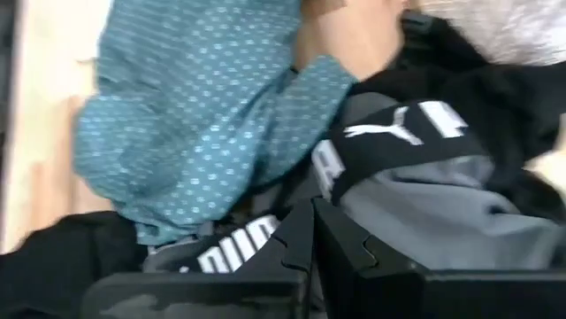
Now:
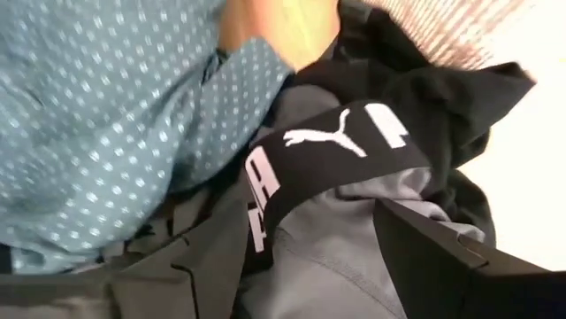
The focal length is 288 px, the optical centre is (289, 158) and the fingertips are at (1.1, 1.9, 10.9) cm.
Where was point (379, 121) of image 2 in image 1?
[434, 116]
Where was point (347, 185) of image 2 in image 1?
[401, 168]
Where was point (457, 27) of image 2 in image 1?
[518, 26]
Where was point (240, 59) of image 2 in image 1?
[310, 74]
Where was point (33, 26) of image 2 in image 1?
[158, 58]
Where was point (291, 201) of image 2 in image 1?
[351, 180]
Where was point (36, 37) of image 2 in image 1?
[160, 65]
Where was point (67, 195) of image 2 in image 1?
[177, 179]
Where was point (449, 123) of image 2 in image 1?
[513, 116]
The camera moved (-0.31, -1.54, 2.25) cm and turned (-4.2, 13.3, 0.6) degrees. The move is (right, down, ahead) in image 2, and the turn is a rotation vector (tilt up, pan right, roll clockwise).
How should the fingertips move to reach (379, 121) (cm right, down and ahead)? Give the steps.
Match in image 1: (434, 116)
Lens distortion: small
With the camera's turn undone = (434, 116) rotated by (4.2, -13.3, -0.6) degrees = (358, 97)
Parallax in y = 97 - 121 = -24 px
Pixels from centre = 97 - 158 = -61 px
Depth = (focal length · move down - pixels from centre · move ahead) / parallax = (288 · (-1.54) - (-61) · 2.25) / (-24) = (-443.52 - (-137.25)) / (-24) = -306.27 / (-24) = 12.8 cm
Right of the camera = (x - centre x) · depth / focal length = (379 - 289) · 12.8 / 288 = 4.0 cm
Down from the camera = (y - centre y) · depth / focal length = (121 - 158) · 12.8 / 288 = -1.6 cm
Offset = (right, down, depth) - fingertips = (4.0, -1.6, 12.8) - (1.1, 1.9, 10.9) = (2.9, -3.5, 1.9) cm
Is that point where the fingertips would close? no
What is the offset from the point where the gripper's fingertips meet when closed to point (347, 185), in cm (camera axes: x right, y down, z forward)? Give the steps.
Match in image 1: (401, 168)
Lens distortion: small
With the camera's turn undone = (401, 168) rotated by (4.2, -13.3, -0.6) degrees = (329, 146)
Parallax in y = 146 - 185 = -39 px
Pixels from centre = 146 - 158 = -12 px
Depth = (focal length · move down - pixels from centre · move ahead) / parallax = (288 · (-1.54) - (-12) · 2.25) / (-39) = (-443.52 - (-27)) / (-39) = -416.52 / (-39) = 10.7 cm
Right of the camera = (x - centre x) · depth / focal length = (347 - 289) · 10.7 / 288 = 2.2 cm
Down from the camera = (y - centre y) · depth / focal length = (185 - 158) · 10.7 / 288 = 1.0 cm
Offset = (right, down, depth) - fingertips = (2.2, 1.0, 10.7) - (1.1, 1.9, 10.9) = (1.1, -0.9, -0.2) cm
Is that point where the fingertips would close? yes
